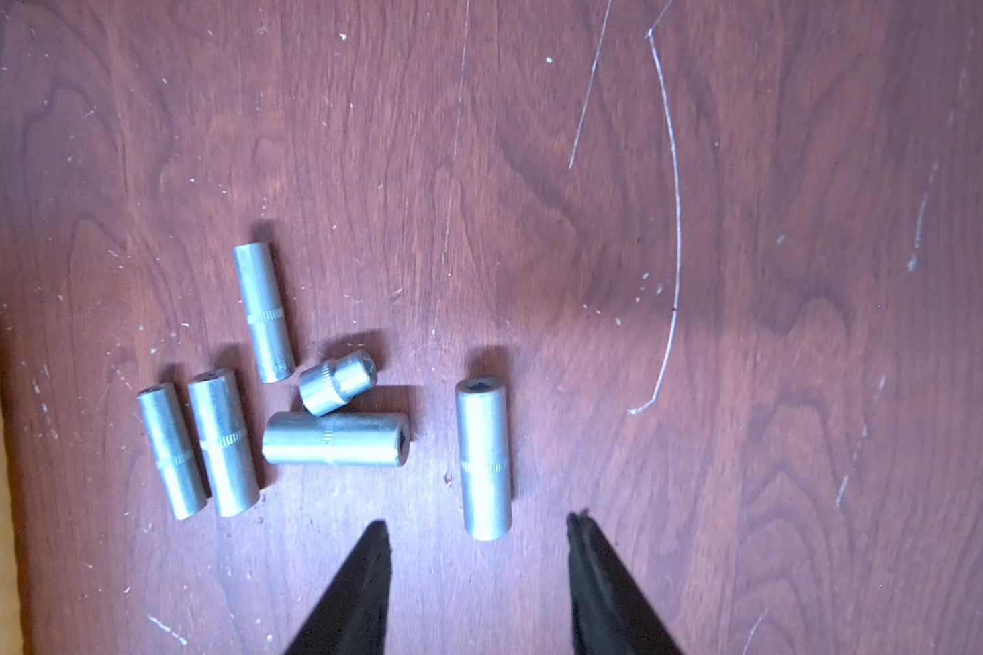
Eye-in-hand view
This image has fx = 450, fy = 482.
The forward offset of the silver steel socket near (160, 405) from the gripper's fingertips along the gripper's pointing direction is six centimetres.
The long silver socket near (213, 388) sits twelve centimetres from the gripper's fingertips.
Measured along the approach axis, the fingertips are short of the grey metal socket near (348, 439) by five centimetres.
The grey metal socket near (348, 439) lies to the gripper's left.
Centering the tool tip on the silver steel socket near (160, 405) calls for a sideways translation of twelve centimetres left.
